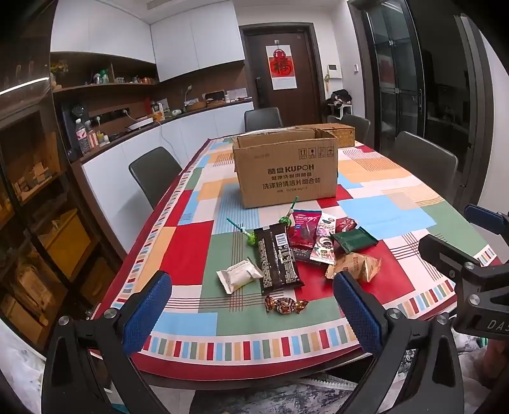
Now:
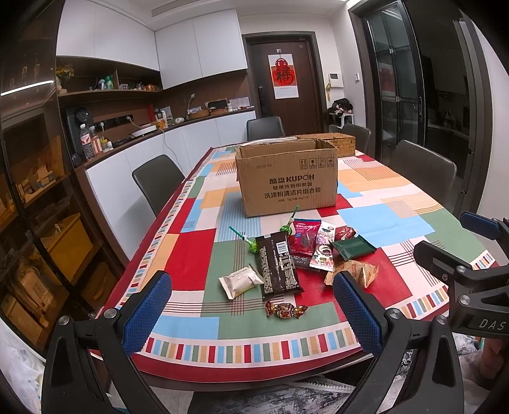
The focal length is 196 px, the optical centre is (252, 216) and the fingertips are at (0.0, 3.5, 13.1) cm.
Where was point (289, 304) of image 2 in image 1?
[289, 298]
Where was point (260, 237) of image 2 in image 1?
[259, 229]
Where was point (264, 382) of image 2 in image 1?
[264, 380]
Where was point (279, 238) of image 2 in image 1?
[278, 230]
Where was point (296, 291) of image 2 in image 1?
[296, 285]
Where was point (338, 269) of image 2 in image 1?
[339, 262]
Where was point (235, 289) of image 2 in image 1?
[233, 283]
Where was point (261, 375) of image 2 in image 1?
[261, 373]
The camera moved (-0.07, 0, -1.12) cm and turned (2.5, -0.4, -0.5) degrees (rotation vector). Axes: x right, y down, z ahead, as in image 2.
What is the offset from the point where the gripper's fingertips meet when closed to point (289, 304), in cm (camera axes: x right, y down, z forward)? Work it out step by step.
Match in image 1: (289, 298)
Lens distortion: small
Corrected for the turn = (289, 298) rotated by (-2.5, 0.4, 0.5) degrees = (290, 309)
Parallax in y = 309 − 304 = 5 px, too small to triangulate
Estimated depth ≈ 25.2 cm
Right of the camera ≈ 5.3 cm
Down from the camera ≈ 12.3 cm
Offset = (right, down, depth) − fingertips = (5.3, 12.3, 25.2) − (0.0, 3.5, 13.1) = (5.3, 8.8, 12.1) cm
Between the fingers? no
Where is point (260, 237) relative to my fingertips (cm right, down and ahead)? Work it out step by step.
Match in image 1: (259, 229)
Lens distortion: small
Corrected for the turn = (259, 229) rotated by (-2.5, 0.4, 0.5) degrees = (260, 238)
Parallax in y = 238 − 237 = 1 px, too small to triangulate
Estimated depth ≈ 36.1 cm
Right of the camera = (x − centre x) × depth ÷ focal length = (260 − 252) × 36.1 ÷ 196 = 1.5 cm
Down from the camera = (y − centre y) × depth ÷ focal length = (237 − 216) × 36.1 ÷ 196 = 3.9 cm
Offset = (right, down, depth) − fingertips = (1.5, 3.9, 36.1) − (0.0, 3.5, 13.1) = (1.5, 0.4, 23.0) cm
Between the fingers? no
